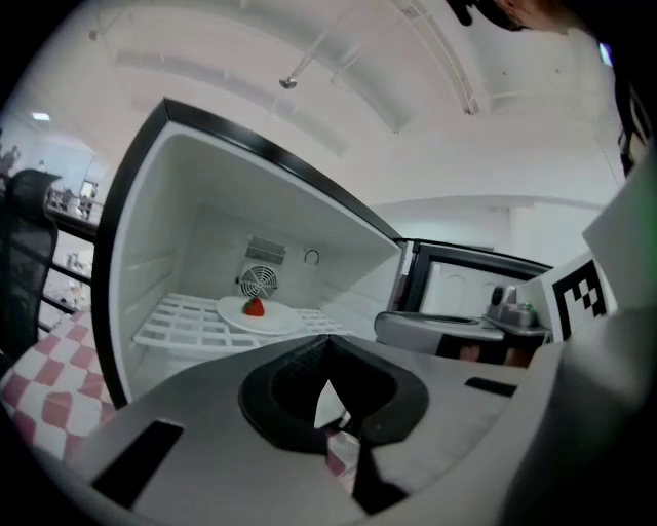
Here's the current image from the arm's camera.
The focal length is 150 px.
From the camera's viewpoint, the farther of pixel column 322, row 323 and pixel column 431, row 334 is pixel column 322, row 323.
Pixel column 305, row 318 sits 12.7 in from the camera.
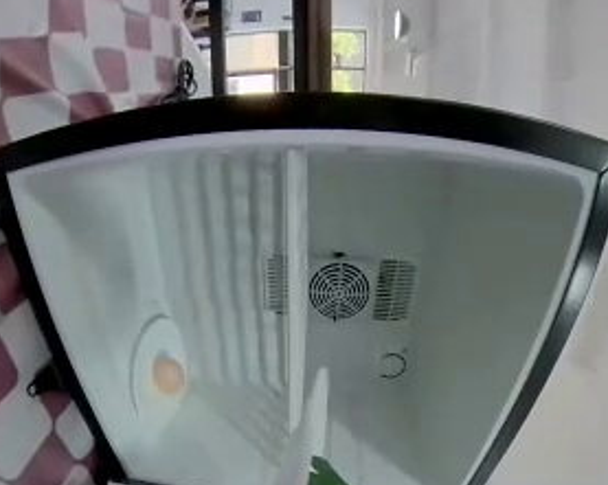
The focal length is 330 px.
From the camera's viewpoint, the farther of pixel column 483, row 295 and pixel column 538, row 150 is pixel column 483, row 295.
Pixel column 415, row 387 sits 17.8 in from the camera.
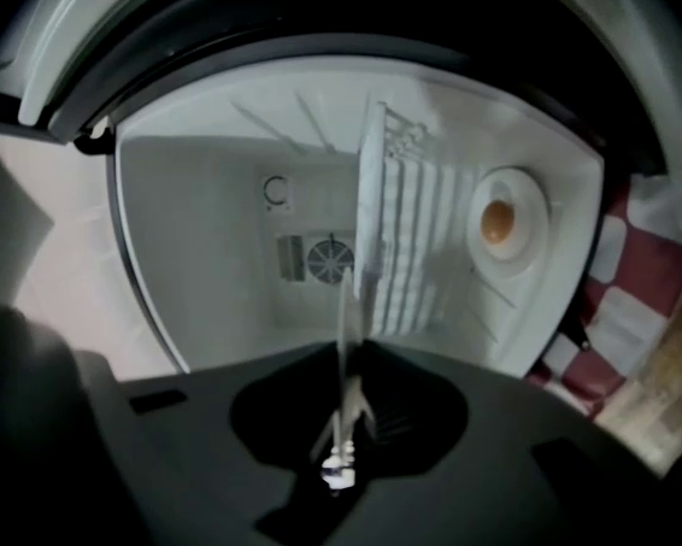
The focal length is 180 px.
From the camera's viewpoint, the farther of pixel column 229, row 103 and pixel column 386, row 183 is pixel column 386, row 183.
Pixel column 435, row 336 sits 14.4 in from the camera.
